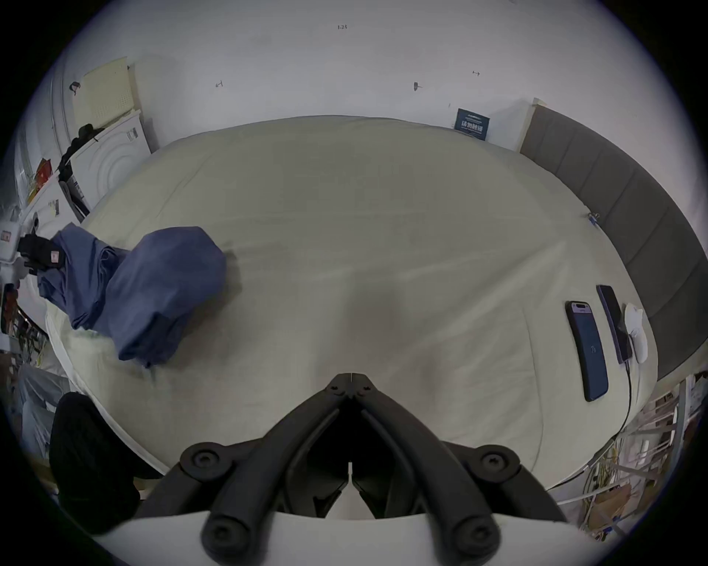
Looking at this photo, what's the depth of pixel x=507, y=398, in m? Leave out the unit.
0.141
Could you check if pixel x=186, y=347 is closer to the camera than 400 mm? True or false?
true
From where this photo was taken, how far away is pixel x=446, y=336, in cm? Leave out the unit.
17.7
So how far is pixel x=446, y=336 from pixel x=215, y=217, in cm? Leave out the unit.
34.6
